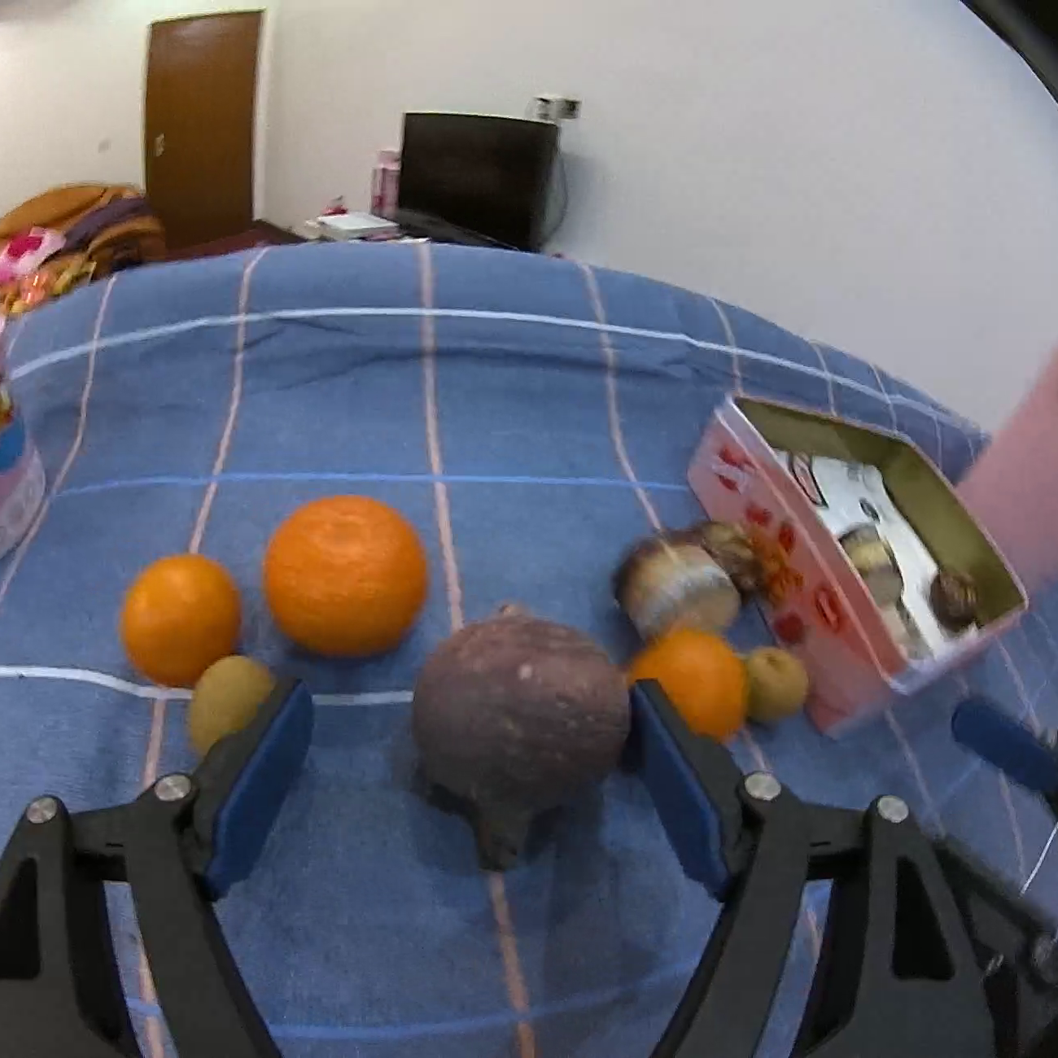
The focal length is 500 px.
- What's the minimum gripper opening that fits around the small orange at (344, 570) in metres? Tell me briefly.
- Maybe 0.045 m.
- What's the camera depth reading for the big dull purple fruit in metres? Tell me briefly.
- About 0.092 m from the camera.
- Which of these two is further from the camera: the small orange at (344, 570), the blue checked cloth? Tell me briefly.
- The blue checked cloth is further away.
